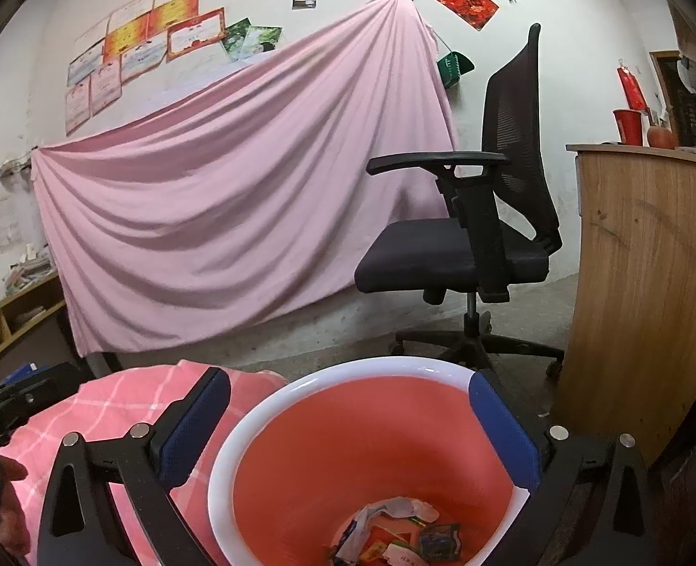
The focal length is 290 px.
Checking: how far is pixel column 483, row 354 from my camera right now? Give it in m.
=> 0.723 m
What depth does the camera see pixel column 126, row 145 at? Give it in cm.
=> 79.0 cm
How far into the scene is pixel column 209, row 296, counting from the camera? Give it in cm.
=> 100.9 cm
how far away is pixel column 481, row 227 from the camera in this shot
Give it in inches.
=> 16.6 in
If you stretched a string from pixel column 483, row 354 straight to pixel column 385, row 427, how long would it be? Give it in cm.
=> 52.5 cm
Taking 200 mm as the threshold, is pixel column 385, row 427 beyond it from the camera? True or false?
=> True
